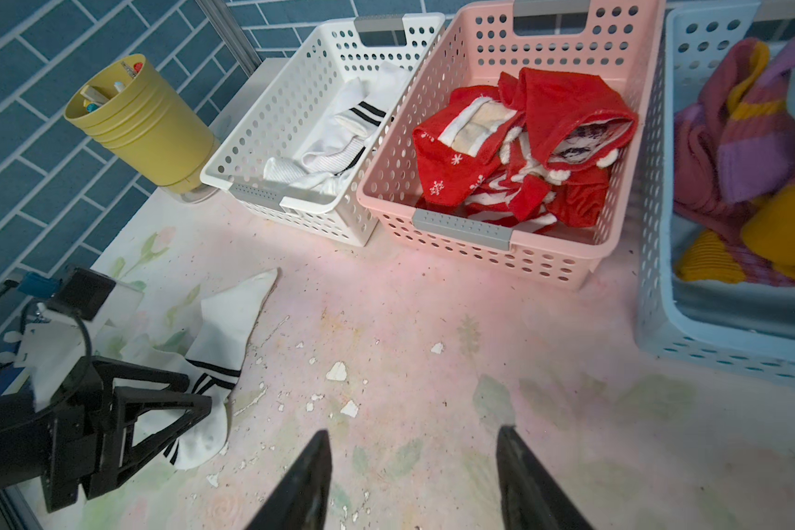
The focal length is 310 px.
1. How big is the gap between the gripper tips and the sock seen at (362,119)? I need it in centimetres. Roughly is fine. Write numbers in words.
Forty-three centimetres.
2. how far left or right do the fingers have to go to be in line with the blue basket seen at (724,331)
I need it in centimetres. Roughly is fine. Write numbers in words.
Seventeen centimetres to the right.
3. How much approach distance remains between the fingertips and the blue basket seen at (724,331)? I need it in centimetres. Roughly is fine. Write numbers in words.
Seven centimetres.
